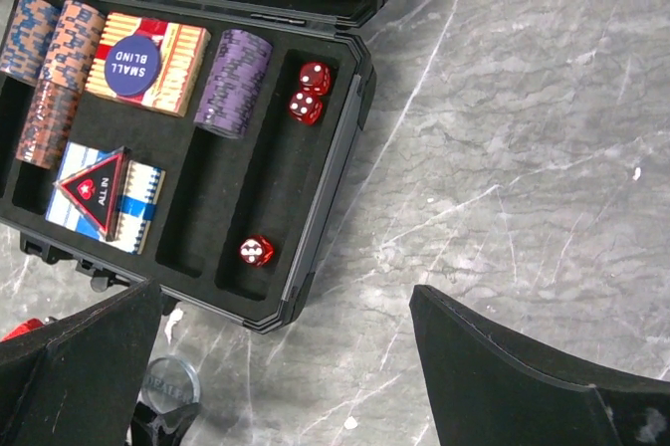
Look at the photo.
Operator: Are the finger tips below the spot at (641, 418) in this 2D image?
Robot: No
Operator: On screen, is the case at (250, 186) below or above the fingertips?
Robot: Above
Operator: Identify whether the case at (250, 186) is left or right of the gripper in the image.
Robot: Left
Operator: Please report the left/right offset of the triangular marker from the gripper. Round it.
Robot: Left by 15 cm
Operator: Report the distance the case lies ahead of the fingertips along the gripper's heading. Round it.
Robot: 14 cm
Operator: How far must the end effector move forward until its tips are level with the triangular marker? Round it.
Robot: 15 cm
